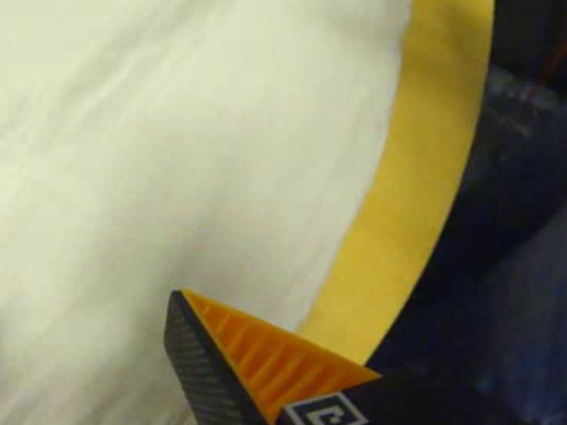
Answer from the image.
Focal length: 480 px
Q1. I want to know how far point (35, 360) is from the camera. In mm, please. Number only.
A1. 192

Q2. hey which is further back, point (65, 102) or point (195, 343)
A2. point (65, 102)

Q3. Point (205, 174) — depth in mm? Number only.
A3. 267

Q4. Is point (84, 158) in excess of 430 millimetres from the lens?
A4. No.

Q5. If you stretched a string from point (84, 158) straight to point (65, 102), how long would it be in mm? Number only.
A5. 45

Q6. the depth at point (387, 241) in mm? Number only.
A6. 295

